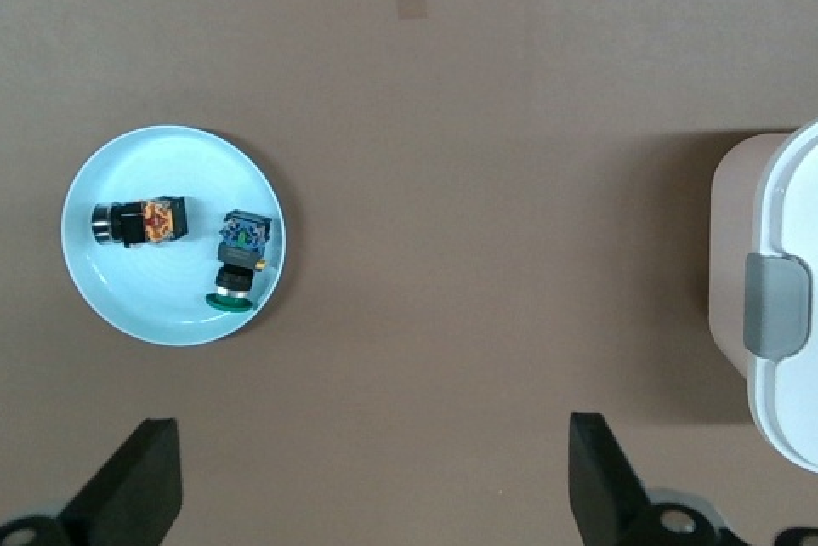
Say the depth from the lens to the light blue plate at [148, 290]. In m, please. Roughly 0.565 m.
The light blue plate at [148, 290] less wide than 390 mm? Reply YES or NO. YES.
